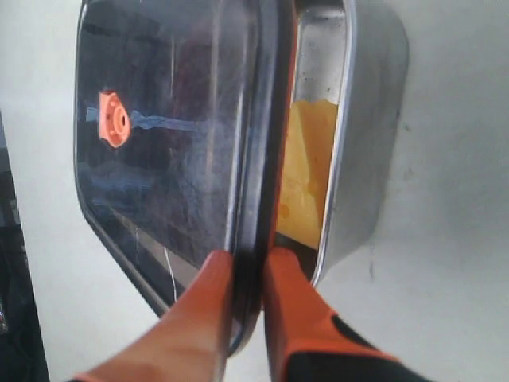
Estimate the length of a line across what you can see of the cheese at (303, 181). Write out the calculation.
Physical size ≈ 6.5 cm
Endpoints: (296, 240), (314, 102)
Apparent size = sqrt((314 - 296)^2 + (240 - 102)^2) = 139 px
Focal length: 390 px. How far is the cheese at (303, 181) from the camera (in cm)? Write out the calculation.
Distance = focal length * physical size / apparent size = 390 * 6.5 / 139 = 18.2 cm
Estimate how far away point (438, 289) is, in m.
0.181
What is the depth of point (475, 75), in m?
0.159
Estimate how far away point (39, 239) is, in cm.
69.5
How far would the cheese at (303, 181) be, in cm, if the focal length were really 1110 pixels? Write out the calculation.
Distance = focal length * physical size / apparent size = 1110 * 6.5 / 139 = 51.9 cm
